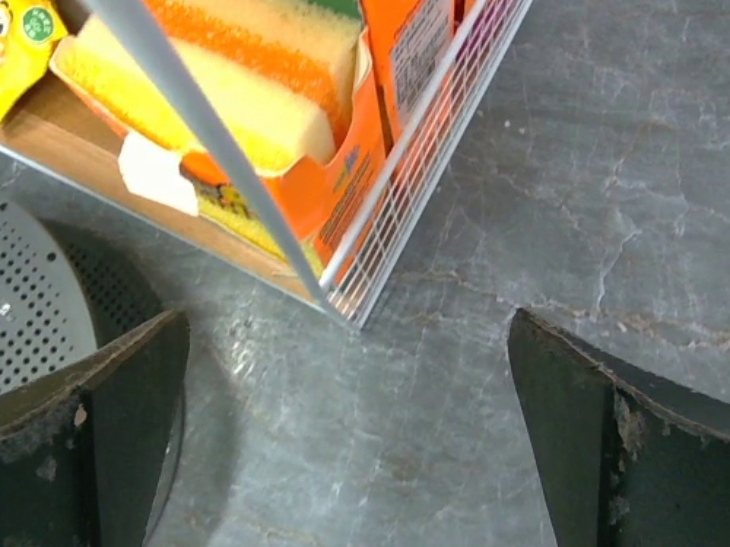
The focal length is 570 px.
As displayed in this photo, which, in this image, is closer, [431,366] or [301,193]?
[301,193]

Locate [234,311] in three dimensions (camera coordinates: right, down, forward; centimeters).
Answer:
(-5.9, 1.7, 25.8)

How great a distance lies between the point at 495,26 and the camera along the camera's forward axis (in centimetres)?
23.8

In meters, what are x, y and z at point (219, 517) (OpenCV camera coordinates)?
(-0.061, 0.102, 0.240)

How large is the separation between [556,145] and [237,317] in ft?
0.537

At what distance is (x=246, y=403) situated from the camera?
24.9 cm

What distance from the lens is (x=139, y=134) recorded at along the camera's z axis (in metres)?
0.149

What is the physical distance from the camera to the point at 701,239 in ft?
0.790

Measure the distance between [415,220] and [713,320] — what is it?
0.128 meters

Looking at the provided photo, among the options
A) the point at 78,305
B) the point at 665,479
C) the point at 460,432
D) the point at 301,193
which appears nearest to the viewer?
the point at 665,479

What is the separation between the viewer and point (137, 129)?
146 millimetres

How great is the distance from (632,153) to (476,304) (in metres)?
0.097

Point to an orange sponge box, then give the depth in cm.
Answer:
(254,69), 13.4 cm

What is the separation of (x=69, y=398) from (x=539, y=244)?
203 millimetres

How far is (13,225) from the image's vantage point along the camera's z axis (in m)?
0.206

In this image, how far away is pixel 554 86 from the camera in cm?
26.3

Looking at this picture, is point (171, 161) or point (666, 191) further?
point (666, 191)

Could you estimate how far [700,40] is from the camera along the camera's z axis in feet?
0.851
